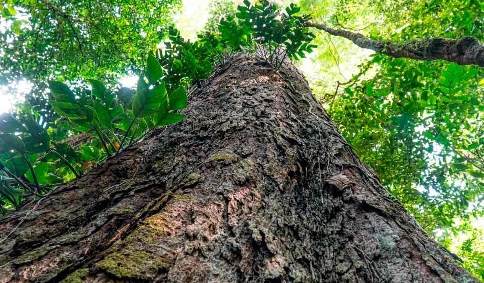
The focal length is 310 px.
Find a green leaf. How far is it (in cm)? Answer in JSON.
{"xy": [148, 99], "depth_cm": 121.4}
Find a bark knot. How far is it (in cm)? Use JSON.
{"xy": [339, 181], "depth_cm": 117.7}
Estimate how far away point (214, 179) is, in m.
1.005
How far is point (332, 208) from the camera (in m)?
1.110
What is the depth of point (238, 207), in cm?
95.2
